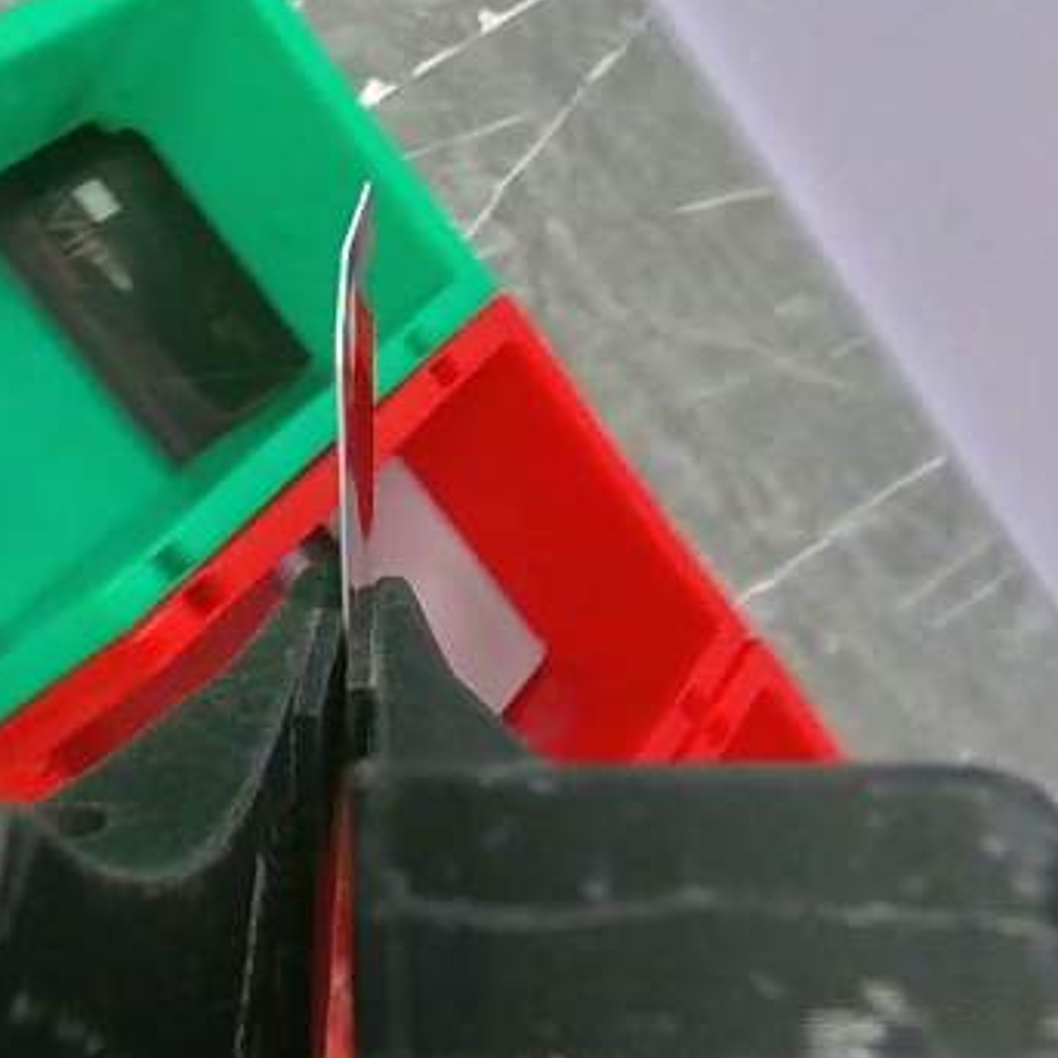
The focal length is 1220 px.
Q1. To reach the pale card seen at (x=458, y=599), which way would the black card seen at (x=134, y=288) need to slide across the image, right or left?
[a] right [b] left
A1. a

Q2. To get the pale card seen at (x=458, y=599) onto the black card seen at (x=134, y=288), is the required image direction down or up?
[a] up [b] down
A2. a

